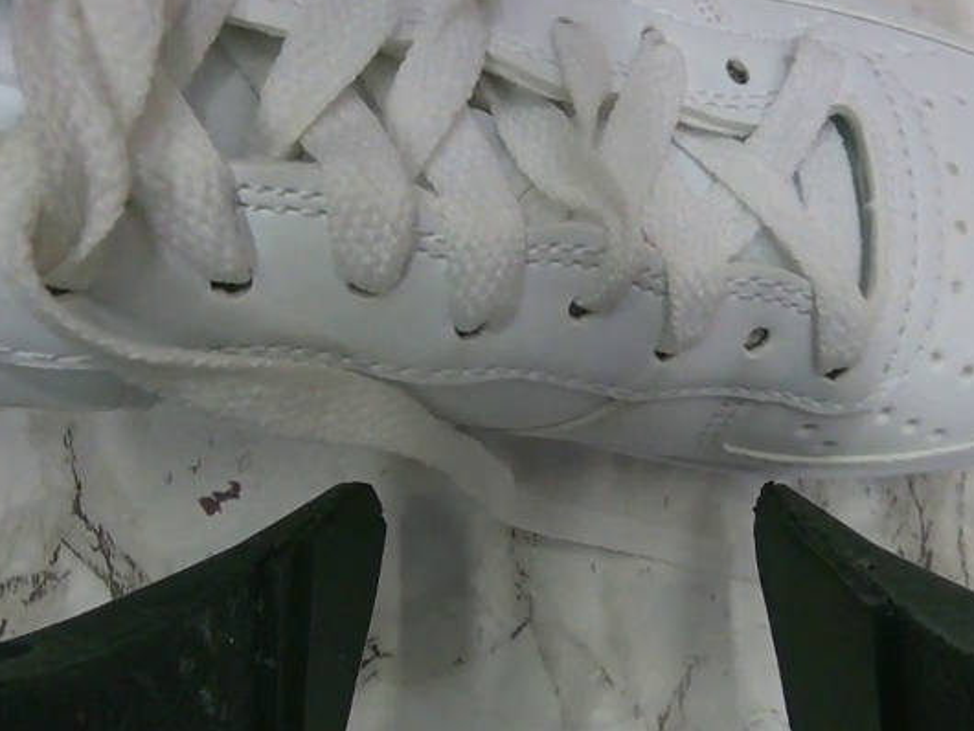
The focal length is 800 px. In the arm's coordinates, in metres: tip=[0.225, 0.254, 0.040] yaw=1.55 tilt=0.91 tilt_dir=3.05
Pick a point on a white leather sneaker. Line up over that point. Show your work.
White leather sneaker: at (644, 208)
Where the gripper would land: (557, 491)
Gap right in the picture ≈ 0.006 m
Gap up in the picture ≈ 0.040 m
Picture right, in the arm's axes = (cos(yaw), sin(yaw)) = (cos(1.55), sin(1.55)) = (0.021, 1.000)
Picture up, in the arm's axes = (-sin(yaw), cos(yaw)) = (-1.000, 0.021)
Move = gap right × picture right + gap up × picture up = 0.006 × (0.021, 1.000) + 0.040 × (-1.000, 0.021) = (-0.040, 0.007) m
Target = tip + move = (0.225, 0.254) + (-0.040, 0.007) = (0.185, 0.261) m
Length of the move = √((-0.040)² + 0.007²) = 0.041 m
Already lined up (within 0.02 m)? 0.041 ≥ 0.02, so no
